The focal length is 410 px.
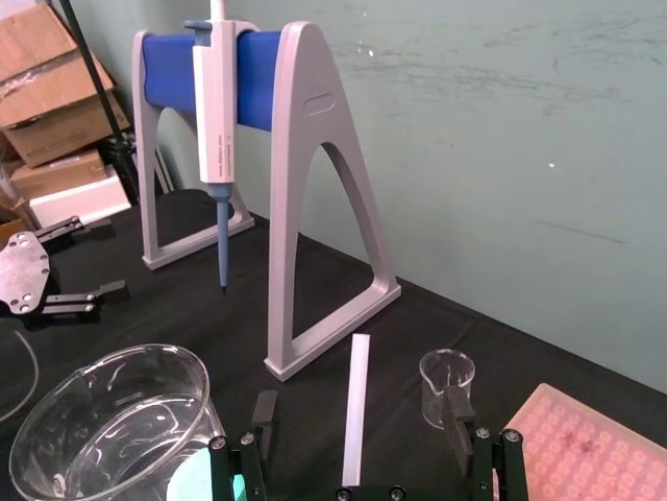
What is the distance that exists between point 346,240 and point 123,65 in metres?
1.17

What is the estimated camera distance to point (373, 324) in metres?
0.42

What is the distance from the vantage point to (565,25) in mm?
474

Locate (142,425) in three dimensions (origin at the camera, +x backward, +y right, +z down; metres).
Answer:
(-0.252, -0.121, 0.104)

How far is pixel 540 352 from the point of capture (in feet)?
1.20

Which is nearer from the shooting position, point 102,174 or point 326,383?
point 326,383

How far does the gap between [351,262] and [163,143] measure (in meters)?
1.32

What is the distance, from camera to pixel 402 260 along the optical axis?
2.837ft

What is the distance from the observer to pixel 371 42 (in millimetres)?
673

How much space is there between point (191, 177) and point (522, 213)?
1.25m

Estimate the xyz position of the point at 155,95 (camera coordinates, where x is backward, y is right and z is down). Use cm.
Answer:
(-44.6, -19.9, -17.7)

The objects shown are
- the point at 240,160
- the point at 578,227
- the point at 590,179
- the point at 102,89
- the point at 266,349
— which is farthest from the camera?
the point at 240,160

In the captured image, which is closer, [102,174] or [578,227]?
[578,227]

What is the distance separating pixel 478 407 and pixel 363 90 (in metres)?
0.59

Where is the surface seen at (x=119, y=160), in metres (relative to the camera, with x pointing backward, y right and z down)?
(-1.613, -0.863, -0.384)

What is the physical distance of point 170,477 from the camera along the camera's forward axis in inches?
7.36

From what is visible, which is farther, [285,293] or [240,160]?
[240,160]

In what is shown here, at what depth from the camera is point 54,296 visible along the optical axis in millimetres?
319

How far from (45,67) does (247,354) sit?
156.3 centimetres

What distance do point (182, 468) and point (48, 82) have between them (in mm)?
1693

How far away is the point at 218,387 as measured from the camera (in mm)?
369

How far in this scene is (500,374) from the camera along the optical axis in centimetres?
35.2

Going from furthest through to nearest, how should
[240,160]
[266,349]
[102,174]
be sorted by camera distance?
[102,174]
[240,160]
[266,349]
